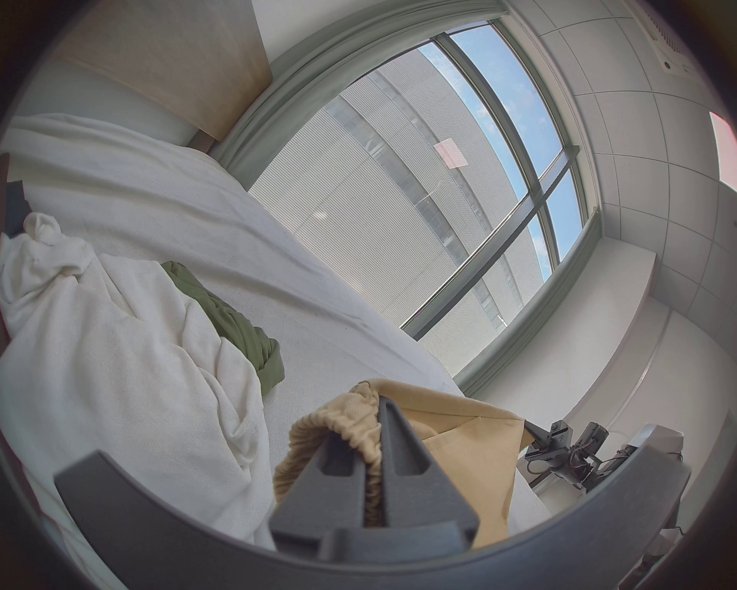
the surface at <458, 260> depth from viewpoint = 4.5 feet
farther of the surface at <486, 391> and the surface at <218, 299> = the surface at <486, 391>
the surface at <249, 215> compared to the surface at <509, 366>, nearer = the surface at <249, 215>
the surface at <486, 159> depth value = 3.7 feet
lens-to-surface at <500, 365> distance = 5.3 feet
